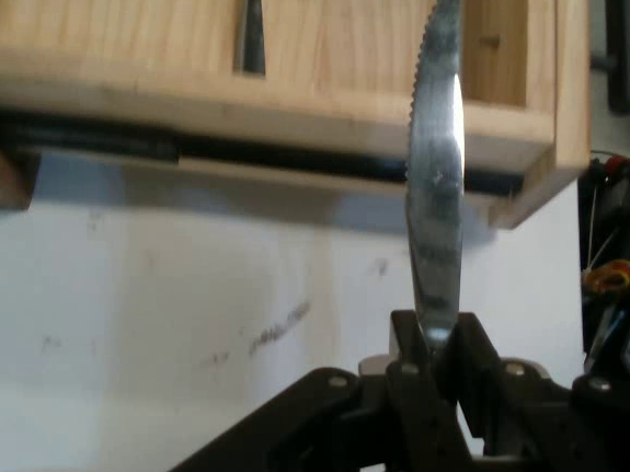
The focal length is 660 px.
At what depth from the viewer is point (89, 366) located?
380 millimetres

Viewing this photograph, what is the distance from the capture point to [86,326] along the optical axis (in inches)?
15.20

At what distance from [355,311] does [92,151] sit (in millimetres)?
176

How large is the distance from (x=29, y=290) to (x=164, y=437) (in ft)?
0.38

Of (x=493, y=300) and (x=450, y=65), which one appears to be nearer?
(x=450, y=65)

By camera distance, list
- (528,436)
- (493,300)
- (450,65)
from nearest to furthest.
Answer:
1. (528,436)
2. (450,65)
3. (493,300)

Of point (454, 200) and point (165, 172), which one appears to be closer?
point (454, 200)

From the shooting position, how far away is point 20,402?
1.216 ft

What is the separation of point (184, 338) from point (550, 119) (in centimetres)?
23.3

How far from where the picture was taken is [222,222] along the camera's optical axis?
412 mm

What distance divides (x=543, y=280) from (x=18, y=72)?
318mm

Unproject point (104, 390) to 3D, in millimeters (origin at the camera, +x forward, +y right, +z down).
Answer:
(377, -119, 88)

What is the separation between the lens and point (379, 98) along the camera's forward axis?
12.78 inches

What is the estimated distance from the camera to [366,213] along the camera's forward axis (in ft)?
1.38

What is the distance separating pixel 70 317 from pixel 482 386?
0.30 m

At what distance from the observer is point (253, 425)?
0.394ft

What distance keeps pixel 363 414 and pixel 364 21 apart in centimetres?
35.8

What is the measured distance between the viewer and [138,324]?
0.39 m

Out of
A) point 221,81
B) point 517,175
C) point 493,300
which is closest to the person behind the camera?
point 221,81

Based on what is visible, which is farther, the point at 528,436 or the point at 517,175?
the point at 517,175

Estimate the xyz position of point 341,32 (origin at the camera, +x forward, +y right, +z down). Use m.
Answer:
(0.437, 0.017, -0.134)

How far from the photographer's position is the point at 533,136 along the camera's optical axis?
32.8 centimetres

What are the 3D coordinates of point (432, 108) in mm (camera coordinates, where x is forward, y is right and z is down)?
(162, 29, -31)
